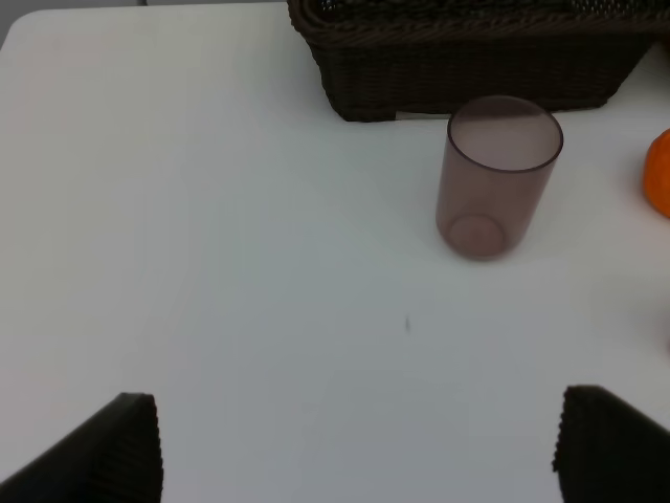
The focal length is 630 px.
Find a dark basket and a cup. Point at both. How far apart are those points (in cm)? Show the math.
Dark basket: at (471, 63), depth ≈ 48.2 cm
Cup: at (497, 176), depth ≈ 37.4 cm
Offset in the image plane ≈ 9.7 cm
Depth offset = 48.2 - 37.4 = 10.8 cm
Distance = √(offset in the image plane² + depth offset²) = √(9.7² + 10.8²) = 14.5 cm
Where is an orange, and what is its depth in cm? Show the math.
Position in the image: (660, 173)
Opposite edges: (655, 138), (655, 210)
Size in the image = 210 - 138 = 72 px
True size ≈ 5.3 cm
Depth = focal length × true size / size in the image = 630 × 5.3 / 72 = 46.4 cm
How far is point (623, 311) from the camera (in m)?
0.422
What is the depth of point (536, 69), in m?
0.491
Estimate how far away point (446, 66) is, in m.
0.485
